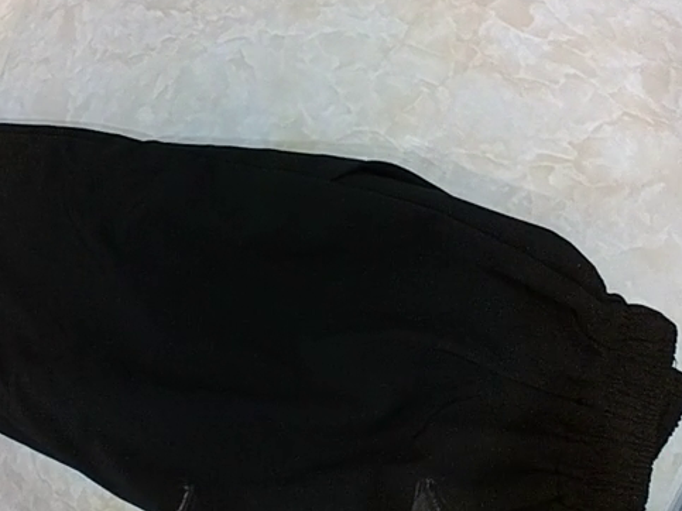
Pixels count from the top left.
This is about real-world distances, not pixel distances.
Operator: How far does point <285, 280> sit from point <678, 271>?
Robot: 8.6in
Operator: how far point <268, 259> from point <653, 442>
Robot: 8.4in
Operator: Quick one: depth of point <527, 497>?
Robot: 7.3in
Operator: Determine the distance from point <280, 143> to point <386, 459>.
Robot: 7.3in
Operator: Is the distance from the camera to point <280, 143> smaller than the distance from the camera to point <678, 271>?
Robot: Nope
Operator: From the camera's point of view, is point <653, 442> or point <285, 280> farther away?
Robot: Point <285, 280>
